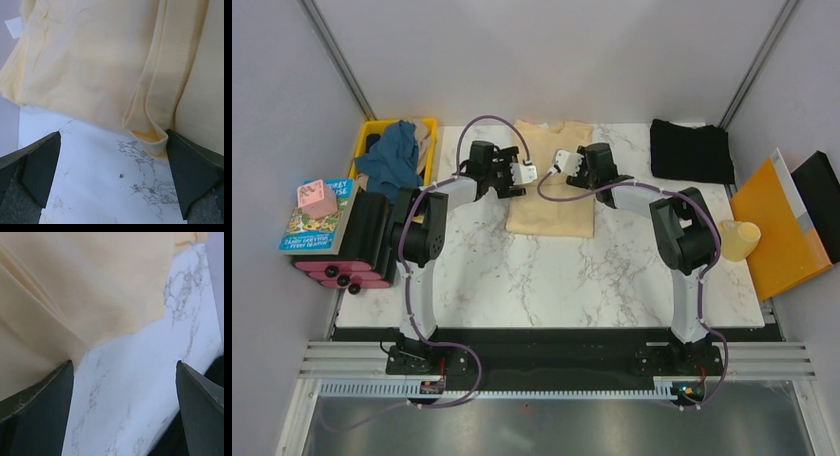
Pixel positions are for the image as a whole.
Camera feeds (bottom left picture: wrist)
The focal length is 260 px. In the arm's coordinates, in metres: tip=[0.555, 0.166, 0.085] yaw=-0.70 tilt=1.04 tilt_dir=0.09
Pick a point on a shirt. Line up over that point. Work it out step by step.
Shirt: pixel (50, 252)
Spot straight below the gripper: (61, 349)
Gap right in the picture ≈ -0.001 m
Gap up in the picture ≈ 0.068 m
Picture right, in the arm's axes = (cos(yaw), sin(yaw)) = (cos(-0.70), sin(-0.70)) = (0.765, -0.644)
Picture up, in the arm's axes = (-sin(yaw), cos(yaw)) = (0.644, 0.765)
Move = gap right · picture right + gap up · picture up = -0.001 · (0.765, -0.644) + 0.068 · (0.644, 0.765) = (0.043, 0.053) m
New position = tip + move = (0.555, 0.166) + (0.043, 0.053) = (0.598, 0.219) m
Distance to move = √(0.043² + 0.053²) = 0.068 m
Lined up already (within 0.02 m)? 0.068 ≥ 0.02, so no
